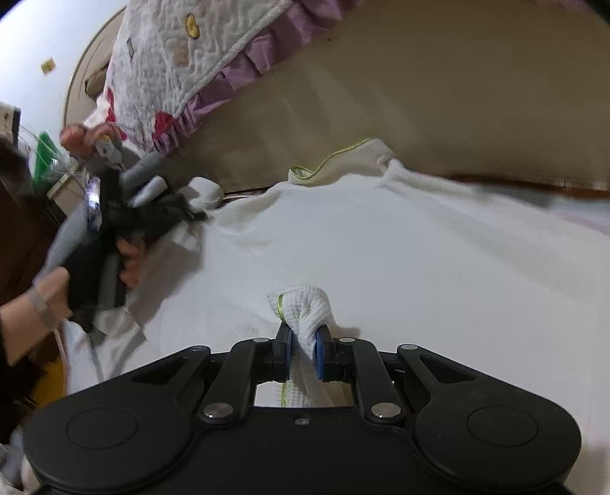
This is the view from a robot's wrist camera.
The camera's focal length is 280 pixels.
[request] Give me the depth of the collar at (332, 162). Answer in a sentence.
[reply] The camera is separated from the collar at (332, 162) by 34.2 centimeters.
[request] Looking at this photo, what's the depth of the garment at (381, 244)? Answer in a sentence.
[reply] The garment at (381, 244) has a depth from the camera of 22.5 centimeters.
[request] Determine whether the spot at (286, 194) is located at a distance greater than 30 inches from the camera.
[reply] No.
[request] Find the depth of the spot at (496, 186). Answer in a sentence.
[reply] From the lens, the spot at (496, 186) is about 20.7 centimeters away.
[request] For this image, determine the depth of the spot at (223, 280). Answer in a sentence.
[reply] The spot at (223, 280) sits 31.1 centimeters from the camera.
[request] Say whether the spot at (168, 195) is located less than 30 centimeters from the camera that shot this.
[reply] No.
